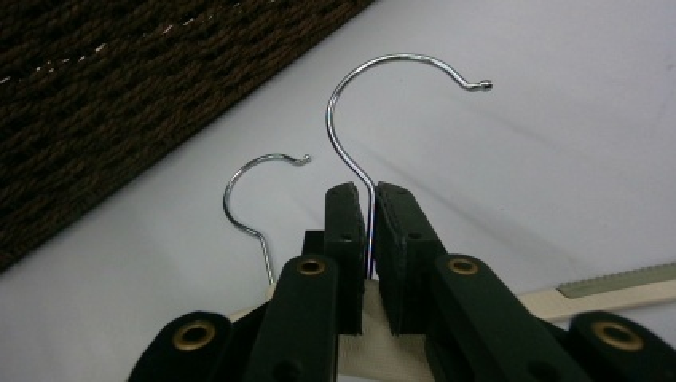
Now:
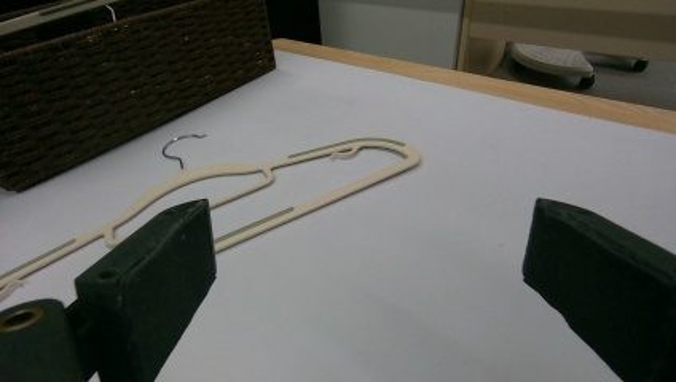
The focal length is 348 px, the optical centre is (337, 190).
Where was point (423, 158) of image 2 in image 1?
out of view
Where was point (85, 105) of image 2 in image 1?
[46, 115]
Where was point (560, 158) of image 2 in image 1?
out of view
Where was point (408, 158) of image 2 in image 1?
out of view
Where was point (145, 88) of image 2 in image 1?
[173, 50]
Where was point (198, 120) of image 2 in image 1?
[287, 106]
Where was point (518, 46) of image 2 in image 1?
out of view
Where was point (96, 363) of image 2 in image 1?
on the gripper
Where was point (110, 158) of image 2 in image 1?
[129, 208]
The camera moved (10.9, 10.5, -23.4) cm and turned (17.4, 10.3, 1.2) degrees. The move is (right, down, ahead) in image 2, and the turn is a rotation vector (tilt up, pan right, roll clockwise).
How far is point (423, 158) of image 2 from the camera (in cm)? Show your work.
Same point in image 1: out of view, so can't triangulate
Estimated depth ≈ 33.8 cm
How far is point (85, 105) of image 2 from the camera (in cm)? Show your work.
Same point in image 1: (46, 115)
Lens distortion: small
With the camera's turn undone = (46, 115) rotated by (-17.4, -10.3, -1.2) degrees = (-74, 226)
Parallax in x = -74 - 85 = -159 px
Pixels from centre = -74 - 337 = -411 px
Depth = (focal length · move right - pixels from centre · move ahead) / parallax = (348 · 10.9 - (-411) · (-23.4)) / (-159) = (3793.2 - 9617.4) / (-159) = -5824.2 / (-159) = 36.6 cm
